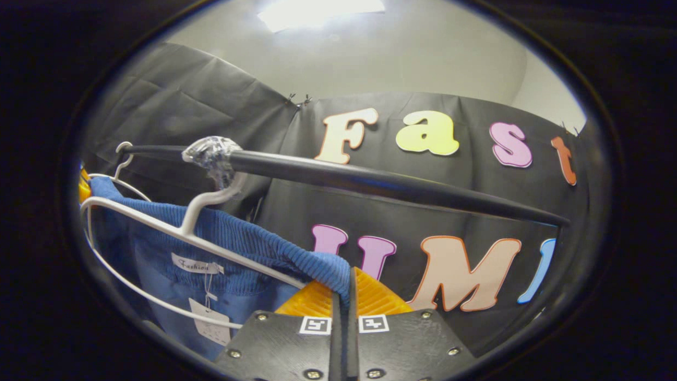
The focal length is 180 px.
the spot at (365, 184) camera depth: 10.0 cm.
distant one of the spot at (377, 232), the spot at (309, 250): The spot at (309, 250).
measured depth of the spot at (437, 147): 53.1 cm.
